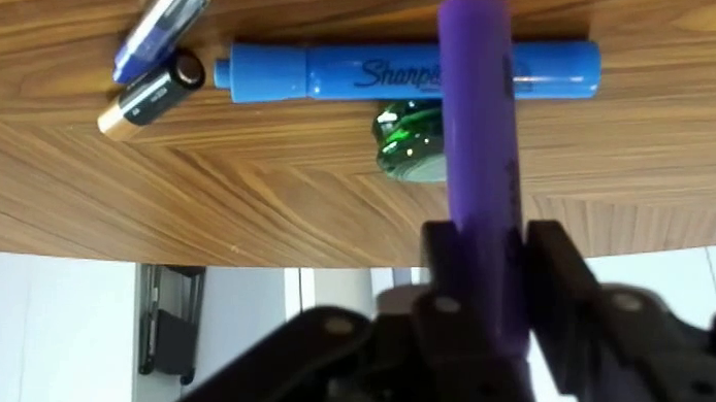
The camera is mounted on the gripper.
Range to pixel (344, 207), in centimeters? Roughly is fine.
Roughly 41 cm
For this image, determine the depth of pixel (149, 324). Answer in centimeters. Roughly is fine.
Roughly 289 cm
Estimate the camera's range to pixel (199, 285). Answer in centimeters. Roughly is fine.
Roughly 327 cm
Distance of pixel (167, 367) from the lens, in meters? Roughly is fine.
Roughly 2.95 m
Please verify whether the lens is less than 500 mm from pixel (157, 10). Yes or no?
Yes
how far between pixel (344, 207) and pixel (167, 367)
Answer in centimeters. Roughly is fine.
Roughly 273 cm
